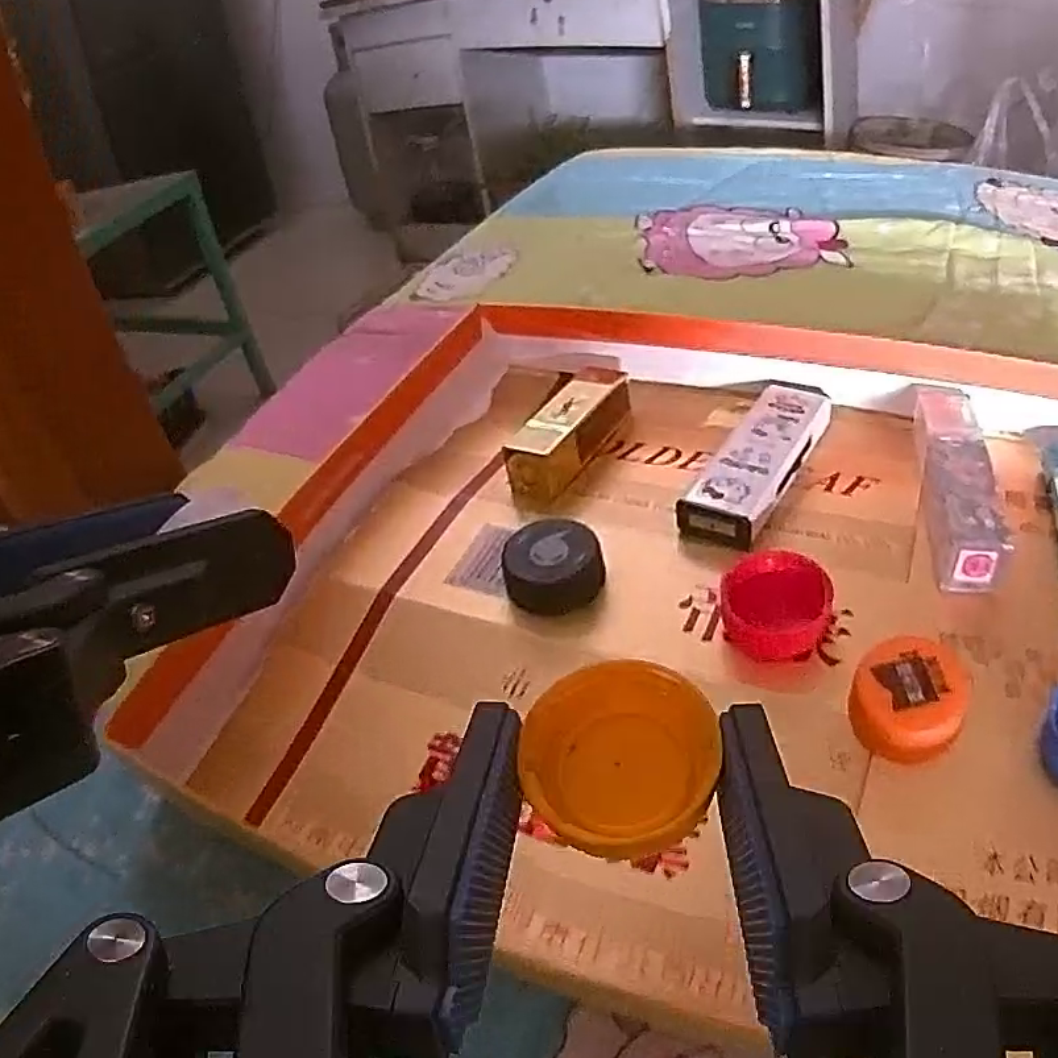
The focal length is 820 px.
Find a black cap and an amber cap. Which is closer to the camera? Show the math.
Black cap: pixel (552, 567), depth ≈ 23.0 cm
Amber cap: pixel (618, 755), depth ≈ 11.4 cm
Comparison: 11.4 < 23.0
Closer to the camera: amber cap
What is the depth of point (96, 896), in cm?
17.7
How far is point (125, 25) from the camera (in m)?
1.774
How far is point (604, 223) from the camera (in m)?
0.473
